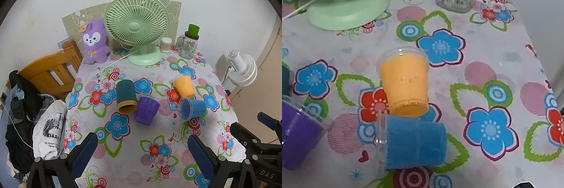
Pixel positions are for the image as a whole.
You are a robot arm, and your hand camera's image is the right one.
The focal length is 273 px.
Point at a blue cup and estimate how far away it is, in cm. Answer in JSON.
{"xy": [413, 143], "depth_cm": 30.8}
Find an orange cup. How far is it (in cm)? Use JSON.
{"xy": [404, 83], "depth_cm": 35.9}
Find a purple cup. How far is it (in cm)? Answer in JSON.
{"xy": [291, 134], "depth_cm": 32.9}
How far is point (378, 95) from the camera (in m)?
0.419
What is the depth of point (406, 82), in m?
0.359
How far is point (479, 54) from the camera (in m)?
0.454
